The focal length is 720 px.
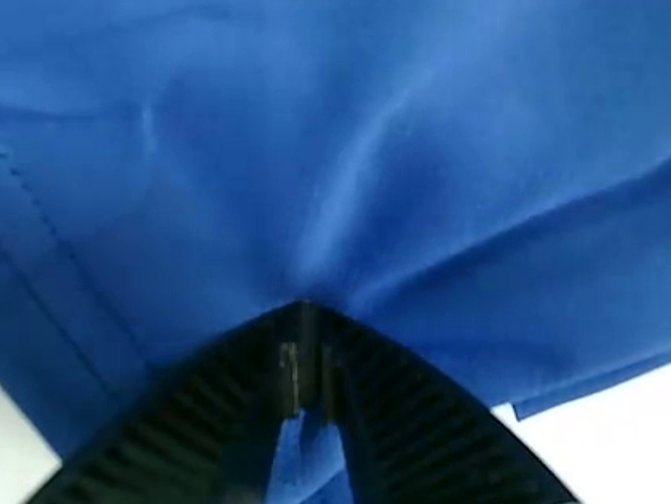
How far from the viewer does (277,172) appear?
0.395ft

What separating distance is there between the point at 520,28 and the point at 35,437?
4.23 inches

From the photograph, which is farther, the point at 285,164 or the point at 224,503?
the point at 285,164

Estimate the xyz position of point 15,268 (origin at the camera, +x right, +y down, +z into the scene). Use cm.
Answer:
(-5.1, 0.2, 11.7)

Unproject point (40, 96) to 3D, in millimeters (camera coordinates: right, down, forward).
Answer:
(-45, -24, 111)

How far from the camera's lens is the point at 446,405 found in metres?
0.101

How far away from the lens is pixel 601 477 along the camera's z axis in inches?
5.37

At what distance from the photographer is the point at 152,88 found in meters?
0.112

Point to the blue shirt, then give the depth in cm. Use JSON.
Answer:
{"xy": [368, 71], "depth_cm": 11.5}

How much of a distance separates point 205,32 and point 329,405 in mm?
62

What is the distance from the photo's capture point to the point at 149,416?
0.326 feet

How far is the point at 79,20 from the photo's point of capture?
107 mm

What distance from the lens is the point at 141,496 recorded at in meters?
0.087

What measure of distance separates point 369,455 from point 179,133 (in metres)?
0.058

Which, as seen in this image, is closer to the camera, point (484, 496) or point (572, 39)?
point (484, 496)

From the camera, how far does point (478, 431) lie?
0.315ft
